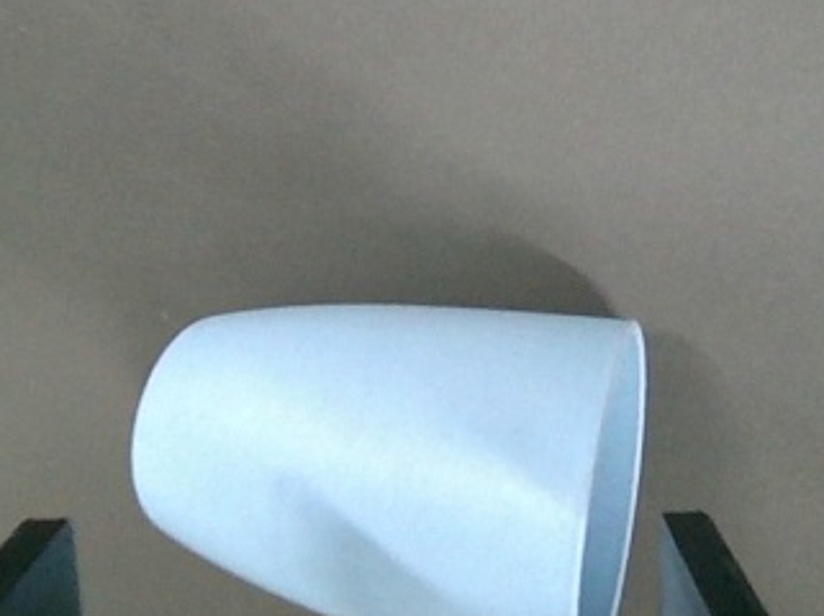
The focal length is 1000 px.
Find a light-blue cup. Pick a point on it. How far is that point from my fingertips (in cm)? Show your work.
Where the fingertips would meet: at (371, 579), depth ≈ 16.4 cm
Light-blue cup: at (417, 473), depth ≈ 17.9 cm
Ahead = object depth − fingertip depth = 17.9 − 16.4 = 1.5 cm
Right of the fingertips ≈ 0.7 cm
Down from the fingertips ≈ -1.4 cm
Total distance = √(ahead² + right² + down²) = √(1.5² + 0.7² + (-1.4)²) = 2.2 cm
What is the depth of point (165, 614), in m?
0.312
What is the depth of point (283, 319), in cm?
22.5
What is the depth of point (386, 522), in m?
0.180
